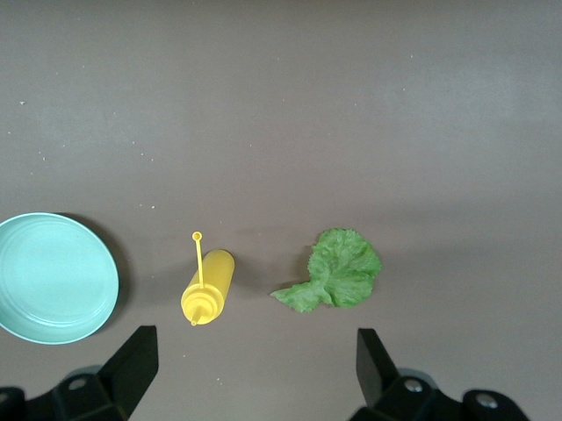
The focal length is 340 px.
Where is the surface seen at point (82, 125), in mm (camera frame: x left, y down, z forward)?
(283, -121, 474)

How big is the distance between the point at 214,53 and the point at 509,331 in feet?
2.083

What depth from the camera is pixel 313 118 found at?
0.486 m

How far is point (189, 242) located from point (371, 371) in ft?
1.388

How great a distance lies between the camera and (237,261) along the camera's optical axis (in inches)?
20.35

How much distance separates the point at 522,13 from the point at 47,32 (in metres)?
0.655

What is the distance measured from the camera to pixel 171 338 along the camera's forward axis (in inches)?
21.00

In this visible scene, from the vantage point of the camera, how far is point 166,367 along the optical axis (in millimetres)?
542

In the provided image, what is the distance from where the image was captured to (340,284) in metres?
0.515

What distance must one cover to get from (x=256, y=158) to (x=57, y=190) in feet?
0.960

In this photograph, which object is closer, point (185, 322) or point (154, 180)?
point (154, 180)

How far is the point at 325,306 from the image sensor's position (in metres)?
0.536

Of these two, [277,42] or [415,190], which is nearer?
[277,42]

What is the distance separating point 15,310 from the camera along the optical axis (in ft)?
1.651

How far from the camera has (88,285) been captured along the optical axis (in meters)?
0.507

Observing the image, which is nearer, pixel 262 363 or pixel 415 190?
pixel 415 190

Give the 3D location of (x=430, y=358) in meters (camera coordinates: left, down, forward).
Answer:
(-0.244, 0.243, 0.558)

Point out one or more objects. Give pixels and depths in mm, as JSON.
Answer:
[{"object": "green lettuce leaf", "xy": [338, 274], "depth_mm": 514}, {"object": "yellow squeeze bottle", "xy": [208, 286], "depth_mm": 380}, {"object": "mint-green plate", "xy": [53, 276], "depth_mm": 503}]
